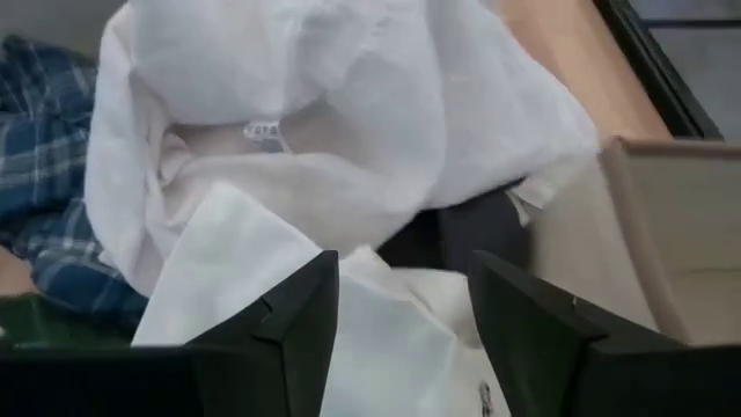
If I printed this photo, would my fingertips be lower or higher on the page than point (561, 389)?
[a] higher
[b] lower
[a] higher

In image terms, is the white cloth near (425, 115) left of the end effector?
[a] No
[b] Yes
[a] No

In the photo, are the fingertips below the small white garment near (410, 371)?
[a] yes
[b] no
[b] no

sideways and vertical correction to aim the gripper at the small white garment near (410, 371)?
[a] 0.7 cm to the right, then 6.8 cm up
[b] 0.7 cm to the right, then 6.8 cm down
[b] 0.7 cm to the right, then 6.8 cm down

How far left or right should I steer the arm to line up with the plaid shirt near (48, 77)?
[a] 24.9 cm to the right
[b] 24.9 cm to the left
[b] 24.9 cm to the left

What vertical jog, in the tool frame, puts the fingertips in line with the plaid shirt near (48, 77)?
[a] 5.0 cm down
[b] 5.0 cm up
[b] 5.0 cm up

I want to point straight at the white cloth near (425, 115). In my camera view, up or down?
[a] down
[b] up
[b] up

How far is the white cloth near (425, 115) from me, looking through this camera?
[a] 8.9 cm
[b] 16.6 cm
[b] 16.6 cm

